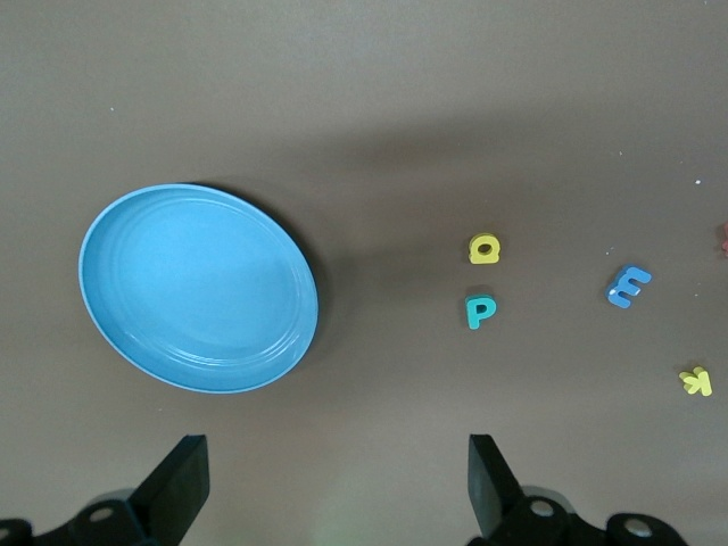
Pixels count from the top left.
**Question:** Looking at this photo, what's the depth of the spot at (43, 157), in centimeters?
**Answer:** approximately 34.1 cm

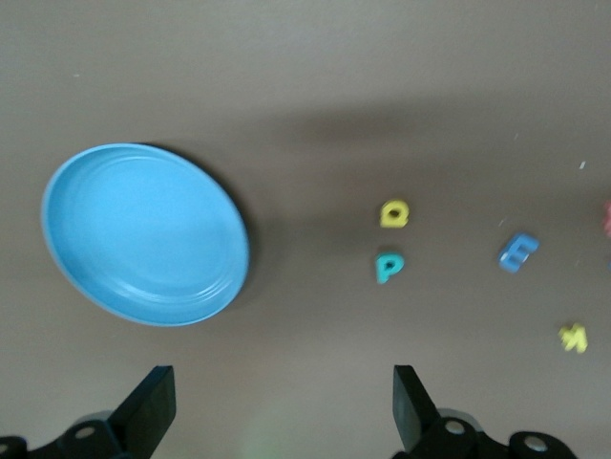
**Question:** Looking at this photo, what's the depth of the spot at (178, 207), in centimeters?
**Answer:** approximately 35.7 cm

